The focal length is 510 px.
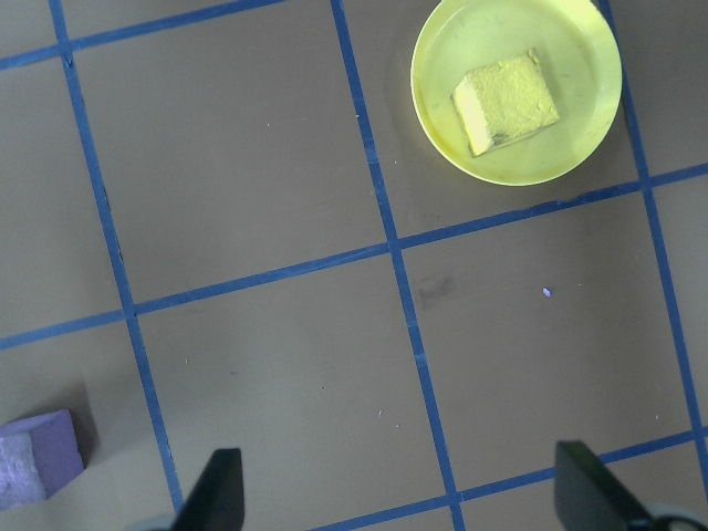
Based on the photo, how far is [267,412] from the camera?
46.4cm

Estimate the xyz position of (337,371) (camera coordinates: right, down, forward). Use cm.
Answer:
(-1.9, 9.7, 46.5)

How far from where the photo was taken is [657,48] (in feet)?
1.52

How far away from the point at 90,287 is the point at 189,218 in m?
0.11

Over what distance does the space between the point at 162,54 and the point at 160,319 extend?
0.23 meters

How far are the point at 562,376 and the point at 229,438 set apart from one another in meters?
0.31

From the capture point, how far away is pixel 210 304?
459mm

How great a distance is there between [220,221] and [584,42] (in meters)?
0.36

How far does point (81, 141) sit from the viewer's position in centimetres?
44.9

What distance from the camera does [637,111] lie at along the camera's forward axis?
1.526 ft

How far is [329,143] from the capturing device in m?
0.46

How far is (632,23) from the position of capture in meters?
0.46

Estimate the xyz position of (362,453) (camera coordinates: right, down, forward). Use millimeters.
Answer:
(3, 172, 468)

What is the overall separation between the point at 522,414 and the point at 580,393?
0.06 m

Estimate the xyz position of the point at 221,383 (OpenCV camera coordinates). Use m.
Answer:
(-0.123, 0.107, 0.462)

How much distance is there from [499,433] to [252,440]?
0.23 m

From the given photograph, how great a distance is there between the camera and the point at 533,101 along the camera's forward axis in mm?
397

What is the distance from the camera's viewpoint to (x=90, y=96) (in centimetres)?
44.8
